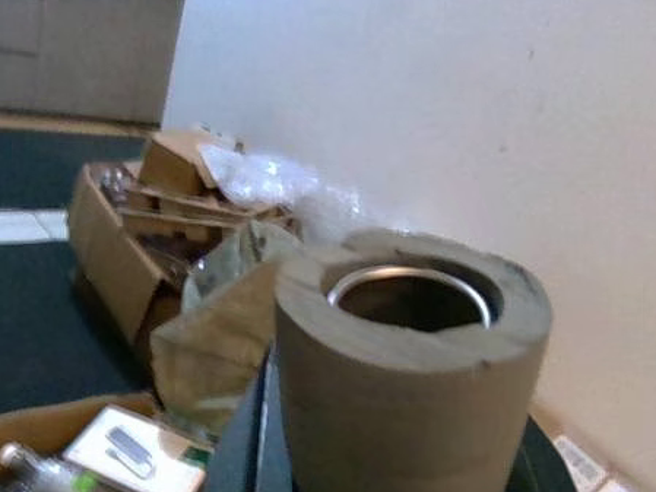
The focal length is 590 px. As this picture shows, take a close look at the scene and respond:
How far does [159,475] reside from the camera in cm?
85.9

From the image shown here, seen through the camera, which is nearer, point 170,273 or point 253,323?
point 253,323

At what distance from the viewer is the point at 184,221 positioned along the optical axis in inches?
48.02

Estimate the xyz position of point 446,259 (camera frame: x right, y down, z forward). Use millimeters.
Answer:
(14, 2, 73)

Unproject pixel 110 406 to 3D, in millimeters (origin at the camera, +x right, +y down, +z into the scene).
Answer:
(-354, 261, 953)

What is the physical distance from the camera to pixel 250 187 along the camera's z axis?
4.159ft

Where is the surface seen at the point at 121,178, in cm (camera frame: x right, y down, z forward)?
(-50.3, -16.4, 144.1)

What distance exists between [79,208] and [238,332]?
74.6 centimetres

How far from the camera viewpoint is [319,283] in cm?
6.6

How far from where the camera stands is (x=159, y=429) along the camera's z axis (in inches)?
36.32

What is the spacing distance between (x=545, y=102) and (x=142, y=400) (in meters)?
0.873

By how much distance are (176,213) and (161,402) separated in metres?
0.433

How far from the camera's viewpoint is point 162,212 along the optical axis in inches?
49.32

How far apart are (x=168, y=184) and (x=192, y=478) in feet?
2.143

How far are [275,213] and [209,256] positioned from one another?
223 mm

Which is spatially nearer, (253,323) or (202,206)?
(253,323)

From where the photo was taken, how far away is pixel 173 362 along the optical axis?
889mm

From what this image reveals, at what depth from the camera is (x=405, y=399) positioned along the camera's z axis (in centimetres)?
6.3

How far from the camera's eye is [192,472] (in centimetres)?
86.5

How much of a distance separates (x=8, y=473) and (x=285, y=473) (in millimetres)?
977
